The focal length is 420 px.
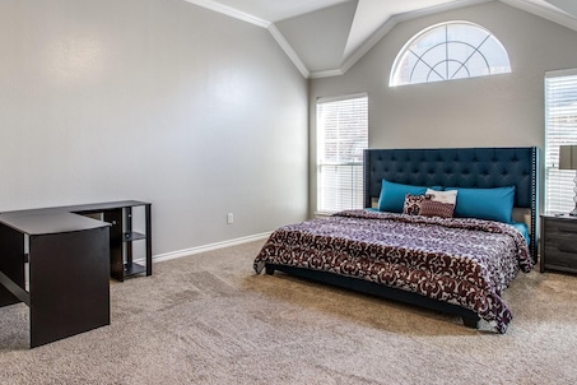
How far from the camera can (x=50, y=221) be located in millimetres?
2835

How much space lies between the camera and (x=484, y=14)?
4.50 m

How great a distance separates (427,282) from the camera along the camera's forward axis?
2956 mm

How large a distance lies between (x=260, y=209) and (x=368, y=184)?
1423mm

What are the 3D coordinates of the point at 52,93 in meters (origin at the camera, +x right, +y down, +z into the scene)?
(-2.00, -0.84, 3.42)

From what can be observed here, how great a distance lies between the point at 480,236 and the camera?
356 cm

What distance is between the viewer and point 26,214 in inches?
122

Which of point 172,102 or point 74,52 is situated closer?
point 74,52

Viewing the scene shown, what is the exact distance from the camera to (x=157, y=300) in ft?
10.8

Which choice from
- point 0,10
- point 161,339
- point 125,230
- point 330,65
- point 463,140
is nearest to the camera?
point 161,339

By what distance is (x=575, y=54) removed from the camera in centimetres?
407

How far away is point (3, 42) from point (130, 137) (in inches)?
50.8

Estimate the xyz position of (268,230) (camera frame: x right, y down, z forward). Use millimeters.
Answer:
(-277, 489, 5580)

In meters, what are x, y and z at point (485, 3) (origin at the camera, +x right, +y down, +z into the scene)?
(2.13, -2.05, 4.48)

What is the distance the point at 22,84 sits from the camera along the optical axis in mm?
3239

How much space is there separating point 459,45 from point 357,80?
1.30 meters

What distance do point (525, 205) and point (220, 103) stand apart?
3.42m

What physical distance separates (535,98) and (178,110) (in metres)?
3.69

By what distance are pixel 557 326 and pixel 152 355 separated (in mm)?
2550

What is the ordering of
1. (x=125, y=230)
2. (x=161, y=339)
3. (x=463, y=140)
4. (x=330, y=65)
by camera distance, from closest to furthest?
(x=161, y=339) < (x=125, y=230) < (x=463, y=140) < (x=330, y=65)

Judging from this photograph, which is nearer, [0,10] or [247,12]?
[0,10]

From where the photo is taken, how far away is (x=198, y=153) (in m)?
4.62

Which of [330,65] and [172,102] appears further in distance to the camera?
[330,65]
